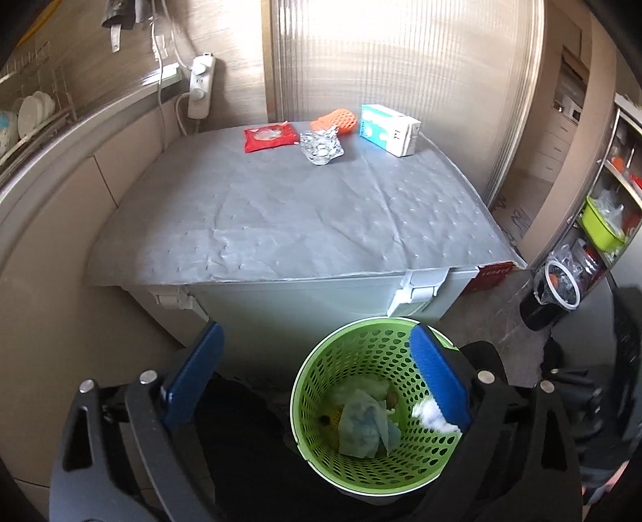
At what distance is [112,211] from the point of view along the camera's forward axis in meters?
0.286

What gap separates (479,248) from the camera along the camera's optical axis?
236 mm

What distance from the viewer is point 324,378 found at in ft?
1.381

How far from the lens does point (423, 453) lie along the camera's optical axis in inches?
11.11

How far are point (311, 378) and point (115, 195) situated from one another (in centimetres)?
42.0

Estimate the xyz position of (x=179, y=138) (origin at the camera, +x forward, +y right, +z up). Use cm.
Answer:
(45.4, -31.5, 28.6)

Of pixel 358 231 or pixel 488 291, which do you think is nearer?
pixel 358 231

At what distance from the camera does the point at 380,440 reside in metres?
0.396

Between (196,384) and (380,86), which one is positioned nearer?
(196,384)

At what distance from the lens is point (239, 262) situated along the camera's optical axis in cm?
22.7

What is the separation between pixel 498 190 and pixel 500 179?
41mm

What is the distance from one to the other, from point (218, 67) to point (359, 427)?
84.5 cm

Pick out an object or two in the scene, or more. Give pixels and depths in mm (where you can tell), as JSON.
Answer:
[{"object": "foil wrapper", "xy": [321, 147], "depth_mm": 360}, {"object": "green mesh basket", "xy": [305, 386]}, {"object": "green bowl", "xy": [602, 225]}, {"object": "white-teal carton", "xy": [389, 129], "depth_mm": 347}, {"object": "black lined pot", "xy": [556, 289]}, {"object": "power strip", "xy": [199, 86], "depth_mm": 418}]

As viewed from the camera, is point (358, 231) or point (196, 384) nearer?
point (196, 384)

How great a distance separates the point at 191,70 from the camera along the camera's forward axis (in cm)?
37.9

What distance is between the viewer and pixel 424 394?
398 millimetres

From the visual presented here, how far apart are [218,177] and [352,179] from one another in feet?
0.611

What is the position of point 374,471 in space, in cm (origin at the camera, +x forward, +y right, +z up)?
(29.0, 9.4, -34.0)
